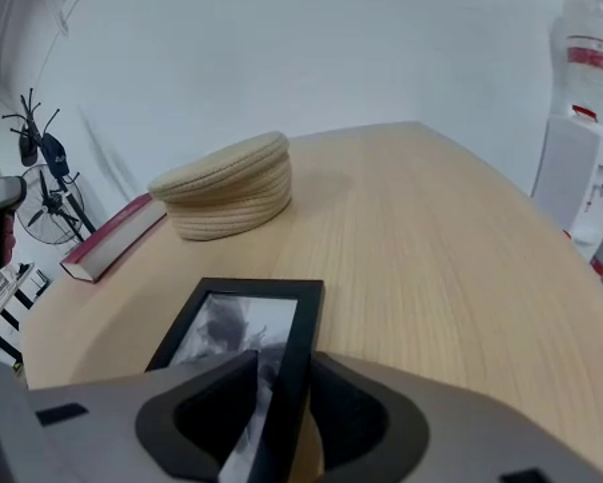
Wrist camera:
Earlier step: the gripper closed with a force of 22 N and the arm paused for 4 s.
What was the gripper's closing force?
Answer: The gripper closed with a force of 22 N.
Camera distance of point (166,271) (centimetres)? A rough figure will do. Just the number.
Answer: 22
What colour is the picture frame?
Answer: Black
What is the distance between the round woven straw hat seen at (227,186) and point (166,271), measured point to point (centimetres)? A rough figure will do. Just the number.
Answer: 14
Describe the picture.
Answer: A gripper is at a black picture frame on a light wooden table, with a beige woven item and a thick red-and-white book-like object further back.
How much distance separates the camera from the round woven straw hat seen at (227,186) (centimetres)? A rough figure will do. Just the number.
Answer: 20
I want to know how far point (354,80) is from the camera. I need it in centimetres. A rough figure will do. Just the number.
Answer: 61
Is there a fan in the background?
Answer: Yes, a fan is visible in the background on the left.
